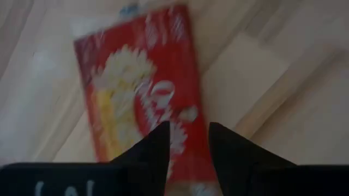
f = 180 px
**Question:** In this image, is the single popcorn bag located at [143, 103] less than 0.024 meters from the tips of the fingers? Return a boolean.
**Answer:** False

